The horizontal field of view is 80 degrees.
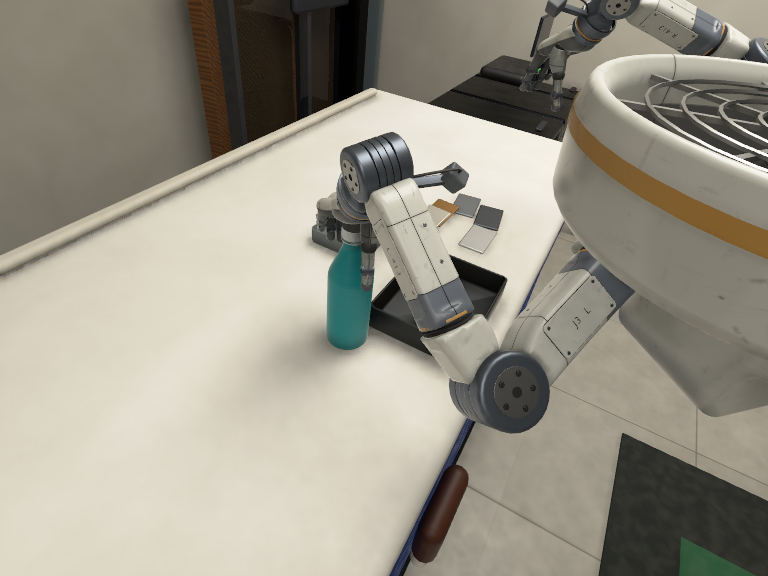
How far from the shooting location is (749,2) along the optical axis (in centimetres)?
192.8

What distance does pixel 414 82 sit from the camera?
283.5cm

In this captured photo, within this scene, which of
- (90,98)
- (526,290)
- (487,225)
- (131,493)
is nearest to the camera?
(131,493)

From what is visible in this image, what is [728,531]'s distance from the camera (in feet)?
4.983

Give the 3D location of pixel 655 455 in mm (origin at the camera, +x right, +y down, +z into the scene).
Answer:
(1023, 631, 1711)

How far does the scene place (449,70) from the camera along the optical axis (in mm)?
2691

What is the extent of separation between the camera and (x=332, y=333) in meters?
0.729

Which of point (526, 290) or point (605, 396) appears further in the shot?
point (605, 396)

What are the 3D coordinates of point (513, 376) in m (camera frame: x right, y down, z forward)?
(0.125, 0.086, 0.439)

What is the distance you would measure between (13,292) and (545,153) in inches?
55.06

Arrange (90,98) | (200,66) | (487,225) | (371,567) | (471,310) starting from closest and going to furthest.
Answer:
(471,310)
(371,567)
(487,225)
(90,98)
(200,66)

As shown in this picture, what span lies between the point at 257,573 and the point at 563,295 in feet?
1.462

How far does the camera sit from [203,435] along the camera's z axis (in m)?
0.609

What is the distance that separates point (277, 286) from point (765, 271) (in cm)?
74.6

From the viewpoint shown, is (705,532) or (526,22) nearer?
(705,532)

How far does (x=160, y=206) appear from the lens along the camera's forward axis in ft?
3.310

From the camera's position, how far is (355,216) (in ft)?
1.684

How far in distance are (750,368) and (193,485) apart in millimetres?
662

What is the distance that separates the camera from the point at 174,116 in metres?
2.106

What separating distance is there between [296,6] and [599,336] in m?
2.074

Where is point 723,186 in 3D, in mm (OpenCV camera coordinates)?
(147, -44, 197)

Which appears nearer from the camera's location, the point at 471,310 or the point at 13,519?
the point at 471,310

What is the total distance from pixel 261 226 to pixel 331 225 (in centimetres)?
36.1
